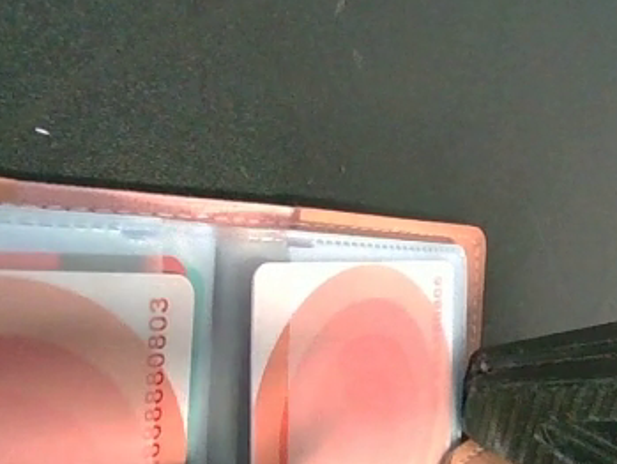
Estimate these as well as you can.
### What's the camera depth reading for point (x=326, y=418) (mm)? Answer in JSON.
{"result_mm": 108}

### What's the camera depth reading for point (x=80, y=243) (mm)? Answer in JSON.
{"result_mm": 81}

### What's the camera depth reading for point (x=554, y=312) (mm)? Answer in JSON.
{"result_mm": 181}

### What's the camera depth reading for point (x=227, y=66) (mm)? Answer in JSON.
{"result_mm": 106}

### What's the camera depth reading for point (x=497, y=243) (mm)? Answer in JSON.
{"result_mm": 160}

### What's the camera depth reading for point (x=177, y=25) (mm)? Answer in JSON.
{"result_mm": 100}

